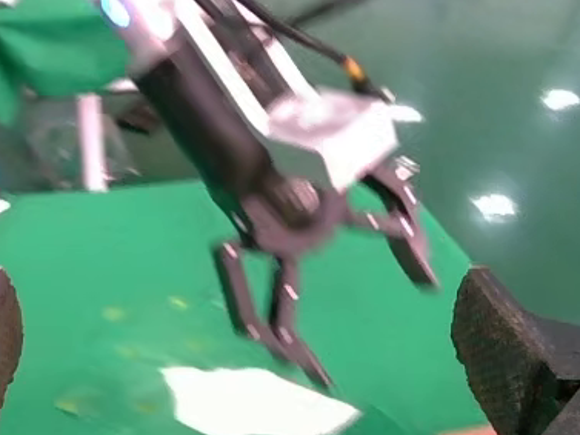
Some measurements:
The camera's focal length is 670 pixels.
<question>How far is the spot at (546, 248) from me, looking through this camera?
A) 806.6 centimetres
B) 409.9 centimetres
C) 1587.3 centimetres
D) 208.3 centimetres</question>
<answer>D)</answer>
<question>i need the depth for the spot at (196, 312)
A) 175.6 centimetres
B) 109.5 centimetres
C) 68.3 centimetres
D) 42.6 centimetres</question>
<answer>C)</answer>
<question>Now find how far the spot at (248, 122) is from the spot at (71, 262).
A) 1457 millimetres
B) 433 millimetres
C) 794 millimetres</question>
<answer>B)</answer>
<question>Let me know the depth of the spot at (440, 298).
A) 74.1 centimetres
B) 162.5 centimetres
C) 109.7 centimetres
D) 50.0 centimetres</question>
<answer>A)</answer>
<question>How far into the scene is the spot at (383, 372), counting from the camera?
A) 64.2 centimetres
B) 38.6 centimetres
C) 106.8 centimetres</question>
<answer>A)</answer>
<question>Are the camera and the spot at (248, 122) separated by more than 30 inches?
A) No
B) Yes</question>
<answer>A)</answer>
